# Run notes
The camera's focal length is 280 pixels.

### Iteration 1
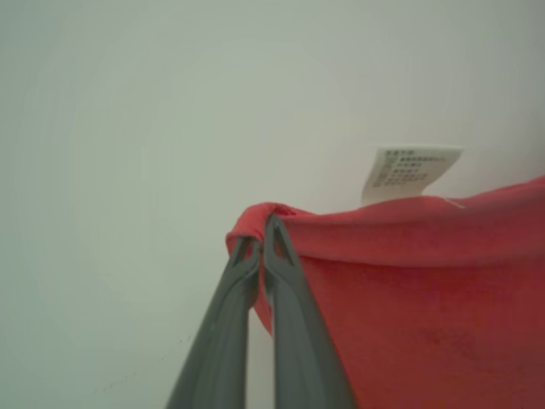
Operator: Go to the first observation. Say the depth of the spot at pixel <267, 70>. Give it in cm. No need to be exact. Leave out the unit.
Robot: 38

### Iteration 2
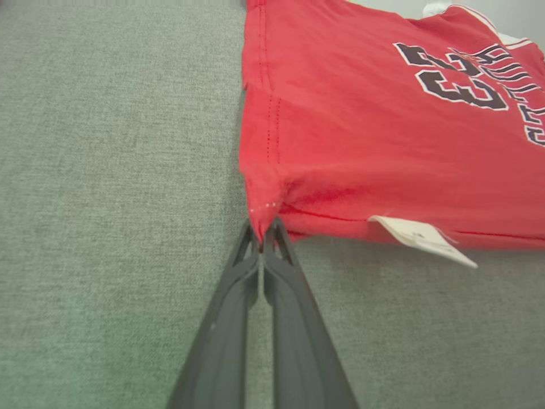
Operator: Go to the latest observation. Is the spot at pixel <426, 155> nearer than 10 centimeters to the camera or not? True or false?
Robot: false
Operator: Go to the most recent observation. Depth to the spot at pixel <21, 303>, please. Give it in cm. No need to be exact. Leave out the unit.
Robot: 10
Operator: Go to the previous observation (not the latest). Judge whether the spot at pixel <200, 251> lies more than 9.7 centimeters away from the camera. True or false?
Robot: true
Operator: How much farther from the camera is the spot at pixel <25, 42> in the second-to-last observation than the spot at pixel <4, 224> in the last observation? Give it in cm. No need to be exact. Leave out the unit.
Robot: 21
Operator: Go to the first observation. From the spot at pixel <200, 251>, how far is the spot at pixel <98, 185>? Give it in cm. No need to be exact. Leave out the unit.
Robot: 10
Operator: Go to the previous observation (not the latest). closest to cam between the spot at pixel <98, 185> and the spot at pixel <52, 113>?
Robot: spot at pixel <98, 185>
